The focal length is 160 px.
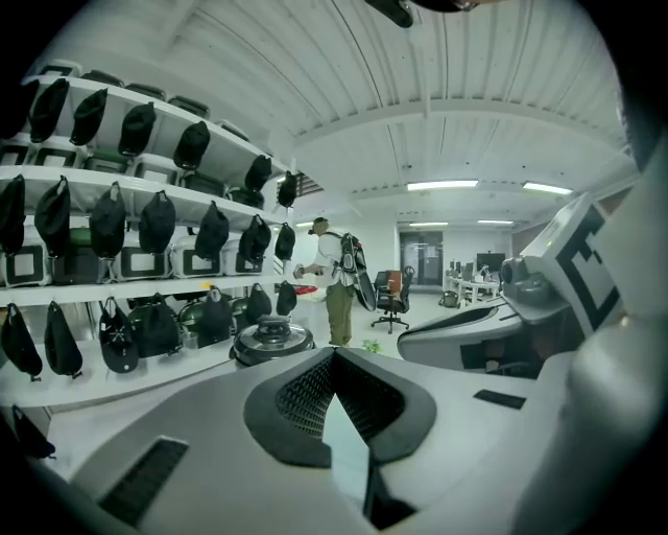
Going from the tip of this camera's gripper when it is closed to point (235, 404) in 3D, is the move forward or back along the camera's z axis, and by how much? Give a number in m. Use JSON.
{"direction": "back", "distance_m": 0.069}

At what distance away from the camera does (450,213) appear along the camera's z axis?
3.939 metres

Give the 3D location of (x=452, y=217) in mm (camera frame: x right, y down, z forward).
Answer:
(3607, -1547, 3955)

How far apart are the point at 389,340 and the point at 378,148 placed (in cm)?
291.1

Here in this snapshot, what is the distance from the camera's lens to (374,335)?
7.716 ft

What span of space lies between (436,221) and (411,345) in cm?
529.1

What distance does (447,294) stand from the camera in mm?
3566

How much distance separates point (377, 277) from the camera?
13.196ft

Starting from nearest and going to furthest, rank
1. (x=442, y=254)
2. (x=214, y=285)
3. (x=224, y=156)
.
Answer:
(x=214, y=285) < (x=224, y=156) < (x=442, y=254)

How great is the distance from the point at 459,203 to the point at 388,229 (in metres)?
2.063

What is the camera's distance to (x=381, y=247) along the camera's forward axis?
4.267 m

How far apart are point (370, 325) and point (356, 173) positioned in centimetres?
289.4

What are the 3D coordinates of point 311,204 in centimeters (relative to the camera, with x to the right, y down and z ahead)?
(-61.8, -195.8, 452.7)

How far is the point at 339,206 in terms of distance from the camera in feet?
14.561

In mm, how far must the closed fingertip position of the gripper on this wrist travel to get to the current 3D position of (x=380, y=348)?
706

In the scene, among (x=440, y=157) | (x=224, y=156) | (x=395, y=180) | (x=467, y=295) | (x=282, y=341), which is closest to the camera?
(x=282, y=341)

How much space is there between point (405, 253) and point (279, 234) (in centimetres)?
457.6

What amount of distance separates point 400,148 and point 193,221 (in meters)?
2.743

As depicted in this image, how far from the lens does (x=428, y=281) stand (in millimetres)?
4465

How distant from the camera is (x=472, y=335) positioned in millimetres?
78

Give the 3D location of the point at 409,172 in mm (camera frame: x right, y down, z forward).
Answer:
(1466, -1828, 2549)

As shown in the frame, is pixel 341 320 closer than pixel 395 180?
Yes

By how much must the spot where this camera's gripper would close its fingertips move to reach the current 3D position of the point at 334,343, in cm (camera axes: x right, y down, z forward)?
(2.0, 80.1, 161.9)

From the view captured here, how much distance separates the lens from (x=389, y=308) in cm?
262.8

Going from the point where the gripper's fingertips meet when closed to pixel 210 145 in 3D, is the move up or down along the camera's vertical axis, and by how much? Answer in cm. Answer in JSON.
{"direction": "up", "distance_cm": 81.9}

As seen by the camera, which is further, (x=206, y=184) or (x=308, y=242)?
(x=308, y=242)
